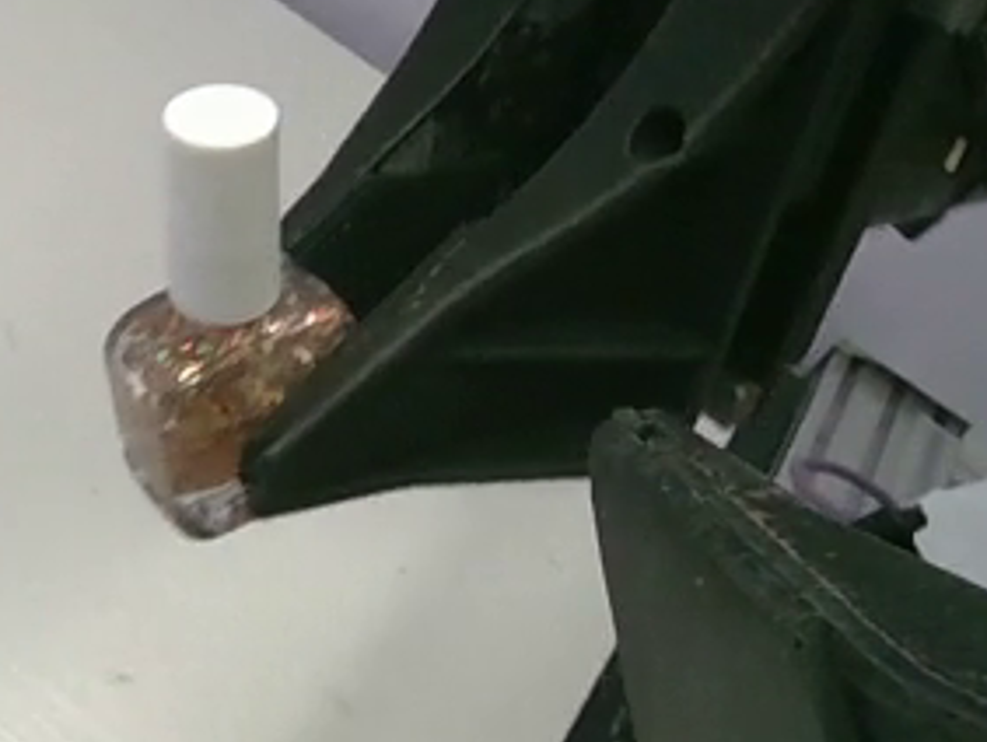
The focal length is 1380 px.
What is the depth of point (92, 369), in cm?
65.1
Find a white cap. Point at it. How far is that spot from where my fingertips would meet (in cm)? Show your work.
Where the fingertips would meet: pixel (247, 442), depth ≈ 14.9 cm
White cap: pixel (222, 131), depth ≈ 18.1 cm
Forward = object depth - fingertip depth = 18.1 - 14.9 = 3.2 cm
Right of the fingertips ≈ -0.5 cm
Down from the fingertips ≈ -3.7 cm
Straight-line distance = sqrt(forward^2 + right^2 + down^2) = sqrt(3.2^2 + (-0.5)^2 + (-3.7)^2) = 4.9 cm
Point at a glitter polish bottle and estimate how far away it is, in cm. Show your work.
Pixel: (208, 355)
Edges: (154, 295), (341, 342)
Size in pixels = sqrt((341 - 154)^2 + (342 - 295)^2) = 193 px
Physical size ≈ 3.0 cm
Distance = focal length * physical size / size in pixels = 1380 * 3.0 / 193 = 21.5 cm
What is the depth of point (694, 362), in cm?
22.5
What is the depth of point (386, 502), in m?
0.656
